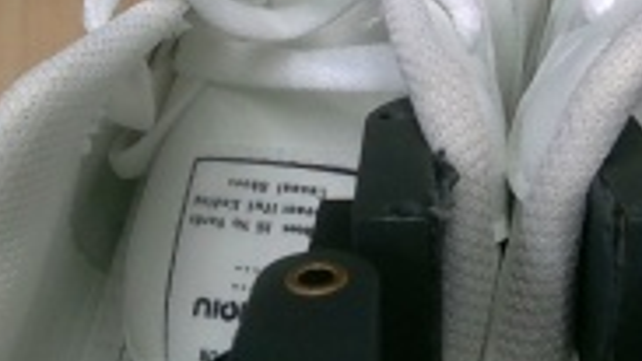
Checking the surface at column 535, row 212 against the surface at column 124, row 338, the farther from the camera turns out to be the surface at column 124, row 338.
The 3D distance between the surface at column 384, row 75 and the surface at column 92, row 261 comes to 58 mm.
The surface at column 92, row 261 appears at a camera distance of 135 mm.
From the viewpoint of this photo, the surface at column 324, row 187 is 135 mm away.
